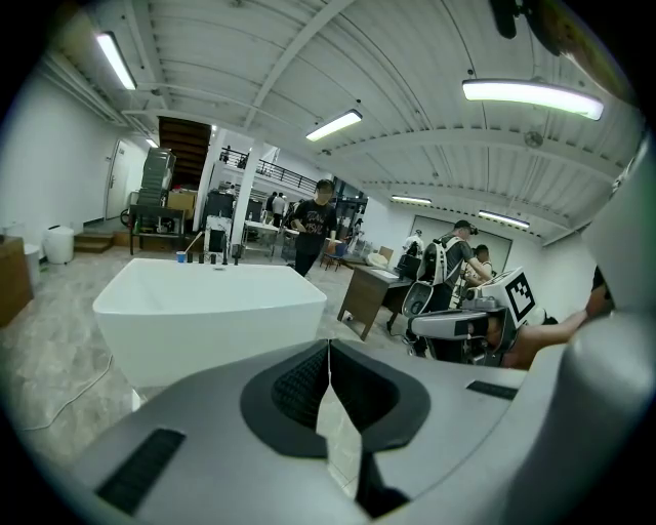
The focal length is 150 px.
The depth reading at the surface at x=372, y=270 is 5.9 feet.
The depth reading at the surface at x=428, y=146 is 6.1 feet.
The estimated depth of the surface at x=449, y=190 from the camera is 9.3 feet.
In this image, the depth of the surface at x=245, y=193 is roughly 9.2 feet.
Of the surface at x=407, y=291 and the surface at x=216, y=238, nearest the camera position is the surface at x=407, y=291.
